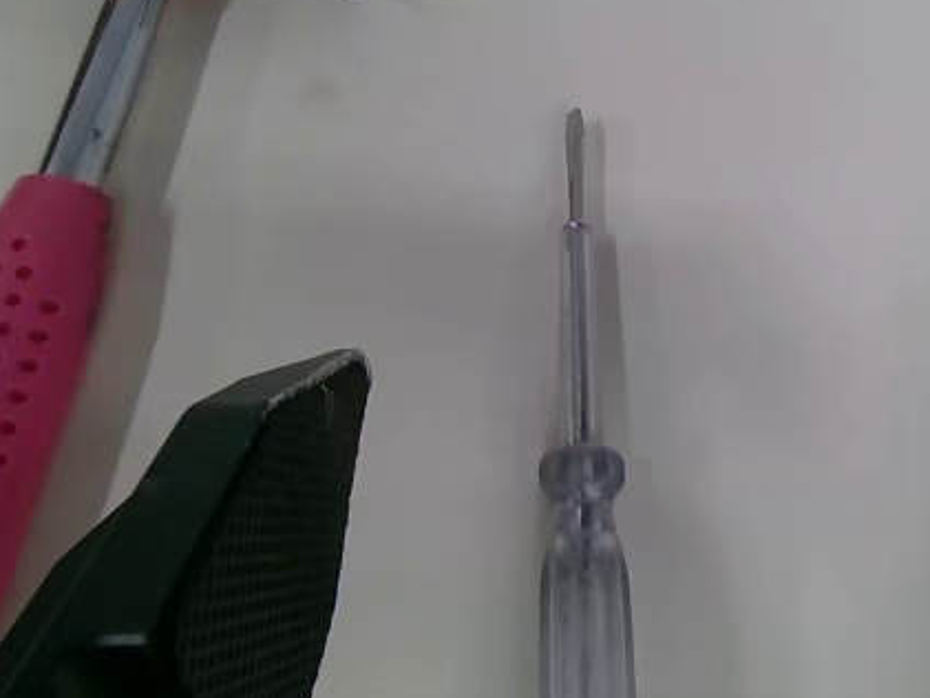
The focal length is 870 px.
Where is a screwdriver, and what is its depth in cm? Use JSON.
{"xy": [588, 652], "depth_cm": 12.6}
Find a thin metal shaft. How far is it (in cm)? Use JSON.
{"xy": [98, 107], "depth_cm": 14.9}
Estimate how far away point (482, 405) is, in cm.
14.0
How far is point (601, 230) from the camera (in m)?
0.152
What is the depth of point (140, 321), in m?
0.143
